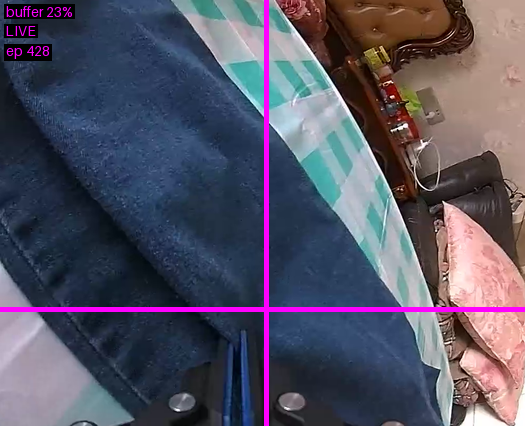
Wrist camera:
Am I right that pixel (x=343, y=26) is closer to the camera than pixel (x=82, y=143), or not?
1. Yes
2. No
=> 2.
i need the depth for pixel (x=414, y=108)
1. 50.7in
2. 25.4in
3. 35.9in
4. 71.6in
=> 1.
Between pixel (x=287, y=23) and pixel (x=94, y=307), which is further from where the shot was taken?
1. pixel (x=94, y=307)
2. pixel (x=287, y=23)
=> 2.
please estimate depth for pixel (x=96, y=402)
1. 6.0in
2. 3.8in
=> 2.
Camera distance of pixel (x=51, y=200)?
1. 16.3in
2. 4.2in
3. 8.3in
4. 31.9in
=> 2.
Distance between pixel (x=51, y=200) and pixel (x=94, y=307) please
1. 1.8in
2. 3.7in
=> 1.
